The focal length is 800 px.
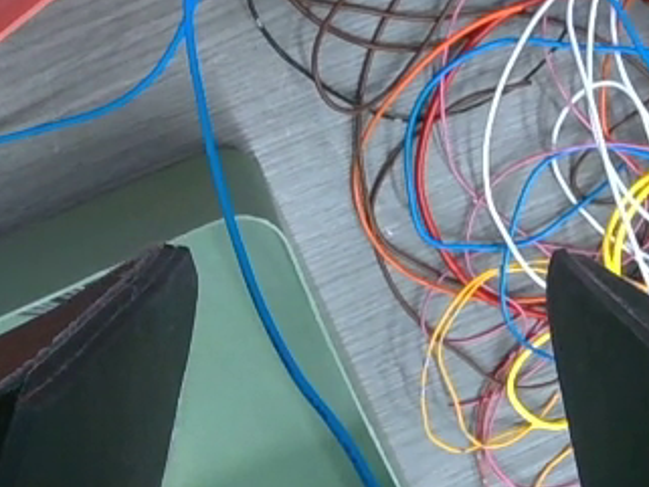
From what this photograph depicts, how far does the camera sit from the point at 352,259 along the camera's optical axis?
0.979 ft

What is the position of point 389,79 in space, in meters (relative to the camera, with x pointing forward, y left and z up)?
(0.267, -0.022, 0.056)

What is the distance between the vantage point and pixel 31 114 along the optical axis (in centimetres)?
25.2

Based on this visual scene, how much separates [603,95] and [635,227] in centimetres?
6.3

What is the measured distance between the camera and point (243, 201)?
227 millimetres

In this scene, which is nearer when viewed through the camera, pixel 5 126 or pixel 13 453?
pixel 13 453

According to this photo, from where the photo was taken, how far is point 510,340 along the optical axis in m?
0.331

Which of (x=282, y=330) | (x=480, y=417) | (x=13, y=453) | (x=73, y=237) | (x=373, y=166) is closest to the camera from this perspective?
(x=13, y=453)

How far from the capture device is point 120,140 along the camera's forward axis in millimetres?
261

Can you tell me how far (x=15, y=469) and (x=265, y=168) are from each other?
200 millimetres

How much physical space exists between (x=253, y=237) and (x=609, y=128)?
0.138 metres

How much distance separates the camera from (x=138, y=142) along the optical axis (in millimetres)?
263

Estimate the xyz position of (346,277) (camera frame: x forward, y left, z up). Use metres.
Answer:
(0.302, -0.009, -0.012)

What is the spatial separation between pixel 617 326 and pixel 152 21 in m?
0.187

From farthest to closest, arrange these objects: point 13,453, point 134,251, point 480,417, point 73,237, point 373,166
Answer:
point 480,417 → point 373,166 → point 73,237 → point 134,251 → point 13,453

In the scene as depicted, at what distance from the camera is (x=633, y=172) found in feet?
0.989

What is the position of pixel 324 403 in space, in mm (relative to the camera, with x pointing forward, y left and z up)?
(315, -1, -61)

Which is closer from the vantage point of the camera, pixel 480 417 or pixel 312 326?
pixel 312 326

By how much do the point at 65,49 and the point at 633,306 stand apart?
0.197 meters

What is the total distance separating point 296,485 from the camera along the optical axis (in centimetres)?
34.2

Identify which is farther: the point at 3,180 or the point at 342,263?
the point at 342,263

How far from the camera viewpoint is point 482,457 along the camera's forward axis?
0.359 m
